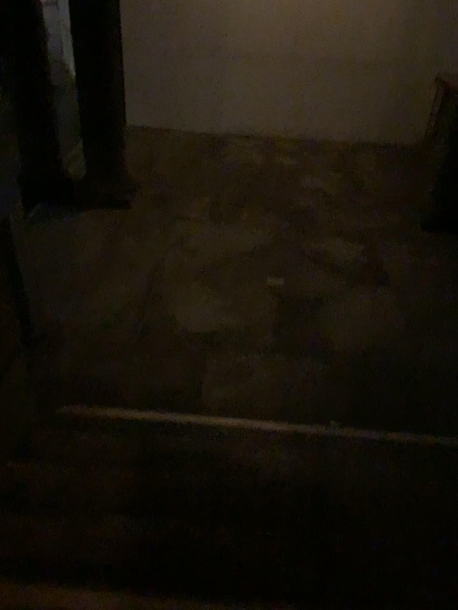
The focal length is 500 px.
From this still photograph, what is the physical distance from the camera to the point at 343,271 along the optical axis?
4250 mm

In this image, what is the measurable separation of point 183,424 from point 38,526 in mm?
941

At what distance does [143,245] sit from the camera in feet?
14.6

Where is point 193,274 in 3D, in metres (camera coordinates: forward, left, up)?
(4.11, 0.28, 0.20)

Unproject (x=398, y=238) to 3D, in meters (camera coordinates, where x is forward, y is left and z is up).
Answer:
(4.81, -1.63, 0.57)

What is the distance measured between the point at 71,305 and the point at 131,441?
1.69 metres

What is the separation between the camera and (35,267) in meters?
3.98

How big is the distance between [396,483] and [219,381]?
51.0 inches

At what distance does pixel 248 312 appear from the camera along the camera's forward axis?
12.2 ft

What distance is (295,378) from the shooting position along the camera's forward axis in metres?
3.13

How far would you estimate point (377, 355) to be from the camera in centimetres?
338

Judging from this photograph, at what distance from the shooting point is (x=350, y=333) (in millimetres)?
3561

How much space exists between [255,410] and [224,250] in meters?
1.97

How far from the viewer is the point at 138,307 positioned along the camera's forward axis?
369 centimetres

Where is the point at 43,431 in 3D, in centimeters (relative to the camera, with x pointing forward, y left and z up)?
(235, 86, -62)

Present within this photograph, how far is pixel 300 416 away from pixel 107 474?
1.16 m

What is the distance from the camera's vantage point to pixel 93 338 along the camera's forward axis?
3.37 meters

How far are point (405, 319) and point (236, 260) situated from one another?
147 cm
